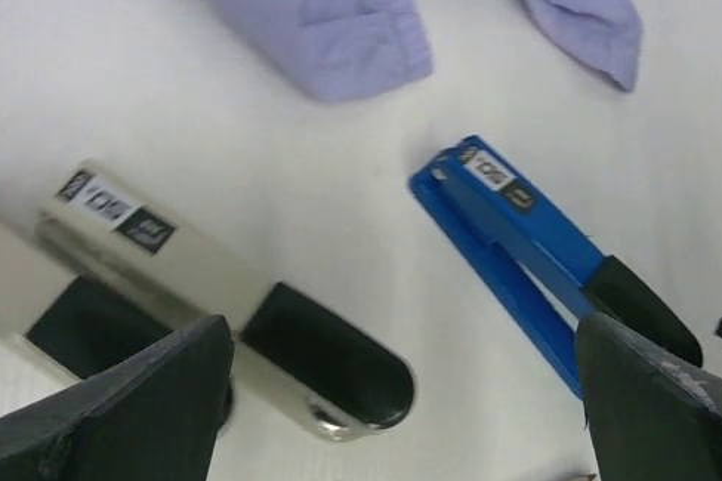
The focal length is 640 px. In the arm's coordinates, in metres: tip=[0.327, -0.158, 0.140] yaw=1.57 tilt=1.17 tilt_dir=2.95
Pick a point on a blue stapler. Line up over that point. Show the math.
Blue stapler: at (517, 239)
Spot straight below the gripper: (315, 355)
Offset right in the picture ≈ 0.094 m
Offset up in the picture ≈ 0.055 m
Picture right, in the arm's axes = (cos(yaw), sin(yaw)) = (cos(1.57), sin(1.57)) = (0.001, 1.000)
Picture up, in the arm's axes = (-sin(yaw), cos(yaw)) = (-1.000, 0.001)
Move = offset right × picture right + offset up × picture up = 0.094 × (0.001, 1.000) + 0.055 × (-1.000, 0.001) = (-0.055, 0.094) m
New position = tip + move = (0.327, -0.158) + (-0.055, 0.094) = (0.272, -0.064) m
Distance to move = √((-0.055)² + 0.094²) = 0.109 m
Already lined up (within 0.02 m)? 0.109 ≥ 0.02, so no
